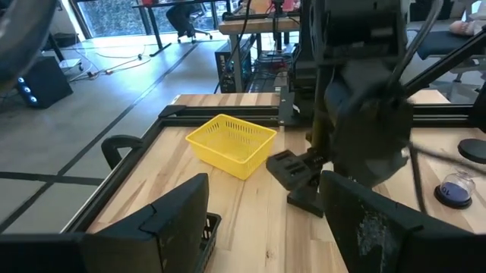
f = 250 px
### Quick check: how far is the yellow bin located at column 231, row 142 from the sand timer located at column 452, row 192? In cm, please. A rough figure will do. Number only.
40

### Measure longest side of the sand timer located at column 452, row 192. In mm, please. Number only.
54

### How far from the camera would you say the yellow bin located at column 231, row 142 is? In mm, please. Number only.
562

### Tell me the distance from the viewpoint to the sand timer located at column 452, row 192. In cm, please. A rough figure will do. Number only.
37

